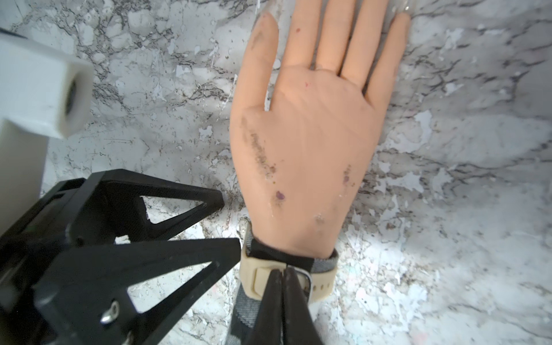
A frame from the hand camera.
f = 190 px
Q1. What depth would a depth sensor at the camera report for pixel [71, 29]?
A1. roughly 23.7 cm

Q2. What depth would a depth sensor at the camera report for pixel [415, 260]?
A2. roughly 12.3 cm

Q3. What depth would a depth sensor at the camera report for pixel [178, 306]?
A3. roughly 10.2 cm

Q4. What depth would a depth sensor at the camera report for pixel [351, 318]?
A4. roughly 14.0 cm

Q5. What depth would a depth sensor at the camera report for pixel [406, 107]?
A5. roughly 11.8 cm

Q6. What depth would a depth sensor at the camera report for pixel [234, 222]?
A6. roughly 17.0 cm

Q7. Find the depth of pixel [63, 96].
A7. roughly 6.2 cm

